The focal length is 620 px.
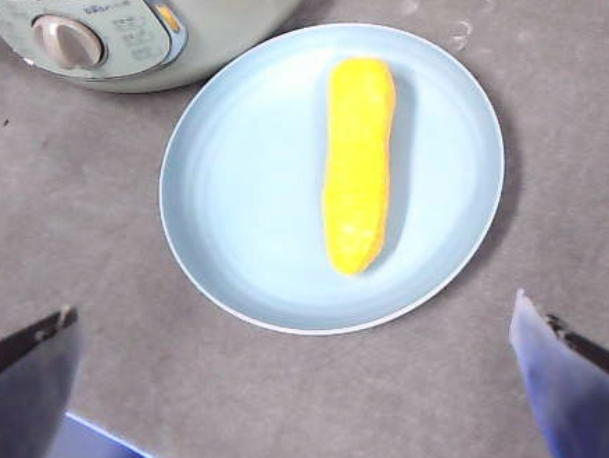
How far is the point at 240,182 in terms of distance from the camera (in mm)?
388

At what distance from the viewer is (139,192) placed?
40.8cm

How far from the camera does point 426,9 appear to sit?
41.5cm

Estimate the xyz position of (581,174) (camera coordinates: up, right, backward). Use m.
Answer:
(0.030, 0.153, -0.347)

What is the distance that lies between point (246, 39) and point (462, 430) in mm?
261

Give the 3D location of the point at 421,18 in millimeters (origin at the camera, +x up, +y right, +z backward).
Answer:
(140, 78, -413)

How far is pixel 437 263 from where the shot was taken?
33.6 centimetres

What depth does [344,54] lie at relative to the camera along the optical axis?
1.309 feet

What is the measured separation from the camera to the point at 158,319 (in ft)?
1.21

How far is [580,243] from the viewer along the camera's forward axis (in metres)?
0.33

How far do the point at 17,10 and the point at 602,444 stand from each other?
1.166 ft

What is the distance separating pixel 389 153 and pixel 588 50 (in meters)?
0.14

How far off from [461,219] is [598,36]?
148 mm

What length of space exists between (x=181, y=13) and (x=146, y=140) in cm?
10.2

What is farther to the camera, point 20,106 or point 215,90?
point 20,106

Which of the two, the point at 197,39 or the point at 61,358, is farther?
the point at 197,39

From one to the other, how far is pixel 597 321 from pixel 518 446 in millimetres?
74

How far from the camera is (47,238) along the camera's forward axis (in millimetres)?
410

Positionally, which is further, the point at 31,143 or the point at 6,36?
the point at 31,143

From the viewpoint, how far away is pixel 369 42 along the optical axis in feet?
1.29

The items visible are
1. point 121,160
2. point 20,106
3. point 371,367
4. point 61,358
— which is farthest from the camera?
point 20,106

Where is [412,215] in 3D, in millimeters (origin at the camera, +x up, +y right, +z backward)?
(8, 62, -356)

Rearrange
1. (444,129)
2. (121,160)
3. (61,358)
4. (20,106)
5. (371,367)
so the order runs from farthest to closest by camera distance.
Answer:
(20,106) > (121,160) > (444,129) > (371,367) > (61,358)
